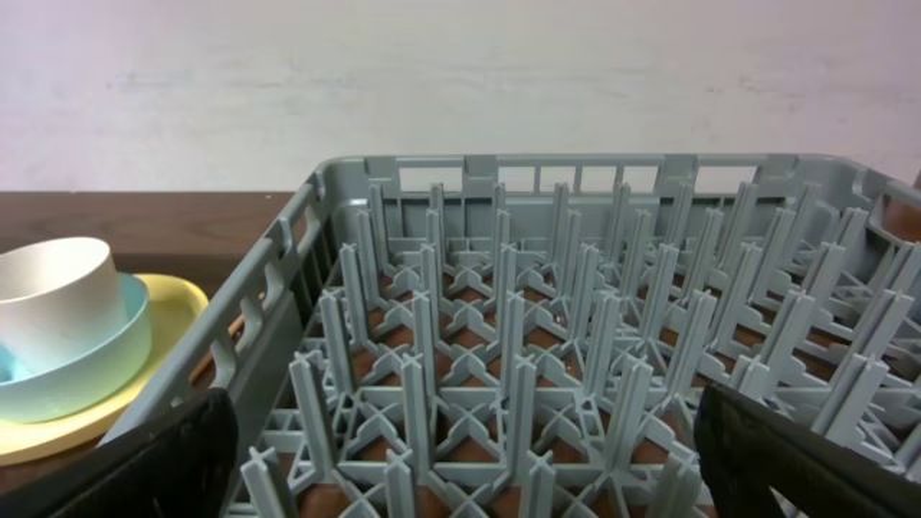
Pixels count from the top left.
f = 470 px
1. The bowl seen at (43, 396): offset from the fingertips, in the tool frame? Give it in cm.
24.9 centimetres left / 12.1 centimetres down / 14.5 centimetres forward.
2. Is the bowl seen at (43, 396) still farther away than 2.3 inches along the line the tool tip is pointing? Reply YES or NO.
YES.
